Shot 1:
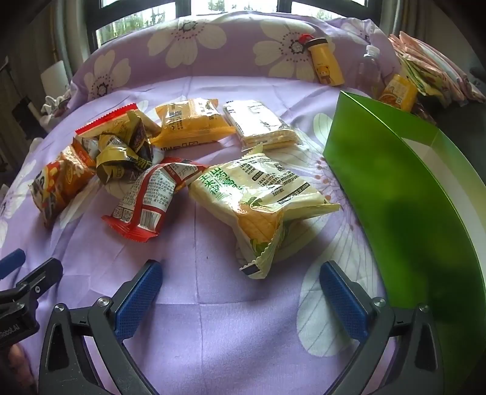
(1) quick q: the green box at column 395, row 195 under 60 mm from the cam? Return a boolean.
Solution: False
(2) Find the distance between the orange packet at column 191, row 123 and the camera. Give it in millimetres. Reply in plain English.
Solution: The z-distance from the camera to the orange packet at column 191, row 123 is 167 mm.
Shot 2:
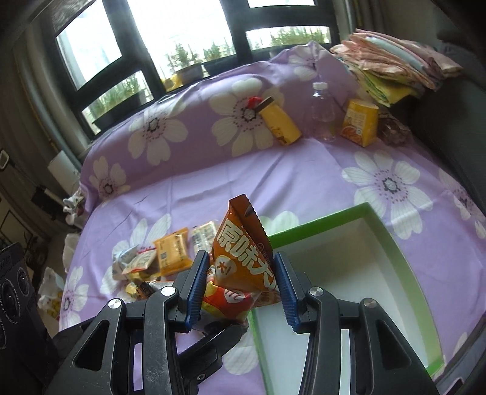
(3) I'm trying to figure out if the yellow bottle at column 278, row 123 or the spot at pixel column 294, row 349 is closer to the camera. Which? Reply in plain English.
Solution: Of the yellow bottle at column 278, row 123 and the spot at pixel column 294, row 349, nearest the camera position is the spot at pixel column 294, row 349.
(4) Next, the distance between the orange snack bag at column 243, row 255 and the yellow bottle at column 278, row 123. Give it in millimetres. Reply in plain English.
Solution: The orange snack bag at column 243, row 255 and the yellow bottle at column 278, row 123 sit about 458 mm from each other.
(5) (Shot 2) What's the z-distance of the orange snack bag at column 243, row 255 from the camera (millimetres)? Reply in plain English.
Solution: The distance between the lens and the orange snack bag at column 243, row 255 is 97 mm.
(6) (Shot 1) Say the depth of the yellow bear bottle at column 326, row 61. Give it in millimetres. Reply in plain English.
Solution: The yellow bear bottle at column 326, row 61 is at a depth of 333 mm.
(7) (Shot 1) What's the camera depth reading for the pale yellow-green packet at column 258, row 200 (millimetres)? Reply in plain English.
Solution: The distance between the camera and the pale yellow-green packet at column 258, row 200 comes out to 106 mm.
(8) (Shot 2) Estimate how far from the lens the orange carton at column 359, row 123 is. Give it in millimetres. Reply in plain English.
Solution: The range from the camera to the orange carton at column 359, row 123 is 390 mm.
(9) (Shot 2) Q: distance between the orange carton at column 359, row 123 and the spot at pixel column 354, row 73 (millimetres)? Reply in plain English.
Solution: The distance from the orange carton at column 359, row 123 to the spot at pixel column 354, row 73 is 193 mm.
